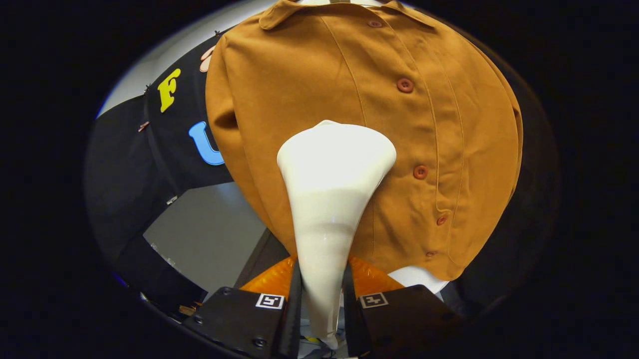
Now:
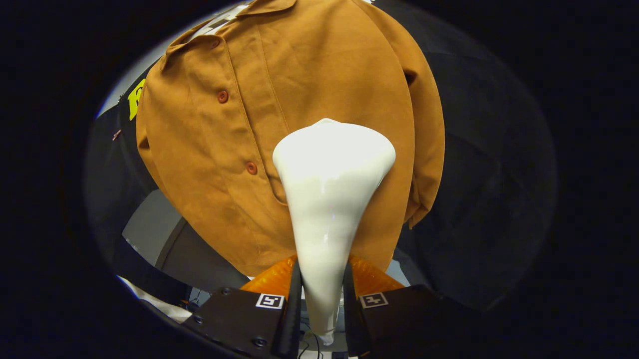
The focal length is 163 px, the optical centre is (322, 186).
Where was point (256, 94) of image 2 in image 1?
[446, 104]
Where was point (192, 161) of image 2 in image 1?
hidden
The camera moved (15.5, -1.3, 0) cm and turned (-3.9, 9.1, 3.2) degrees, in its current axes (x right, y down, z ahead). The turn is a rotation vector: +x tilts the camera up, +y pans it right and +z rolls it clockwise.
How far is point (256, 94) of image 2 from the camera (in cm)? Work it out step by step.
Match in image 1: (446, 104)
Lens distortion: too large to triangulate
Depth ≈ 11.4 cm
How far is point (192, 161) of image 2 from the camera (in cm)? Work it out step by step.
Match in image 1: hidden, so can't triangulate
Depth ≈ 15.2 cm
